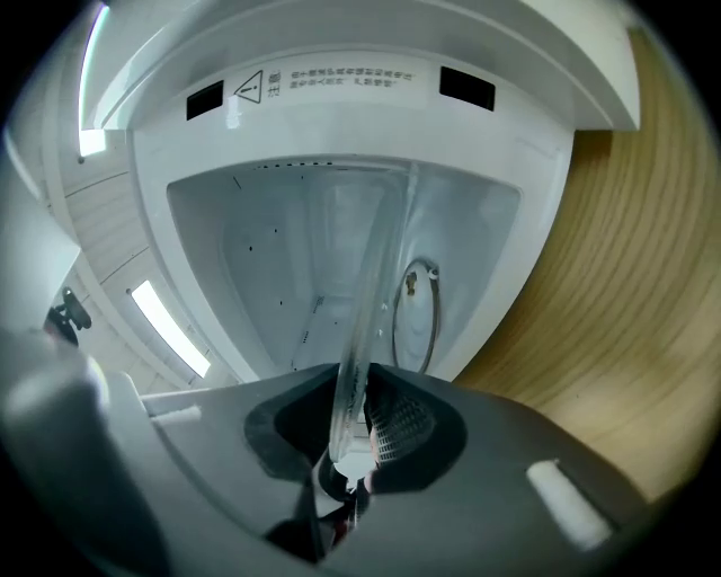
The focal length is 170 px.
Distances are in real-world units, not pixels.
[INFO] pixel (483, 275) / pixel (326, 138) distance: 12 centimeters
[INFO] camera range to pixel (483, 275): 10 centimeters
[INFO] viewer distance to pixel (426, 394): 7 centimeters
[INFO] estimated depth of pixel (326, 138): 5 centimeters
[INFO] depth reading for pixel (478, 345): 11 centimeters
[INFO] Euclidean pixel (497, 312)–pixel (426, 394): 7 centimeters
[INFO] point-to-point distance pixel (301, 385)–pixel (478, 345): 12 centimeters
